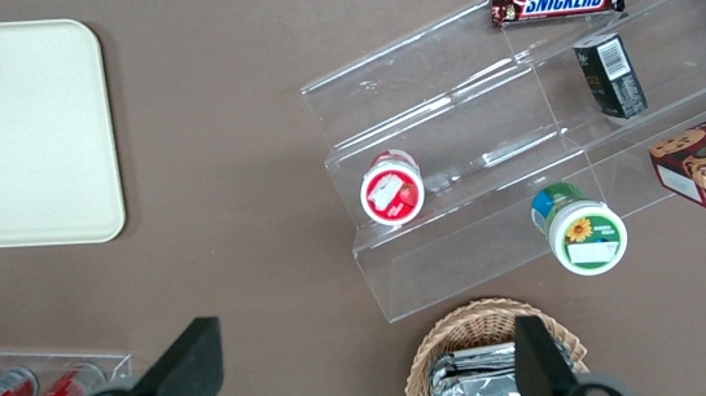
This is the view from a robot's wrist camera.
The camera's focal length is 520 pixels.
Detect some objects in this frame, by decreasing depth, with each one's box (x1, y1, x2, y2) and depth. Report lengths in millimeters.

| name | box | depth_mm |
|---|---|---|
| small black box | [574, 34, 648, 119] | 438 |
| white tub with red lid | [360, 150, 425, 225] | 403 |
| white tub with green label | [531, 182, 627, 276] | 355 |

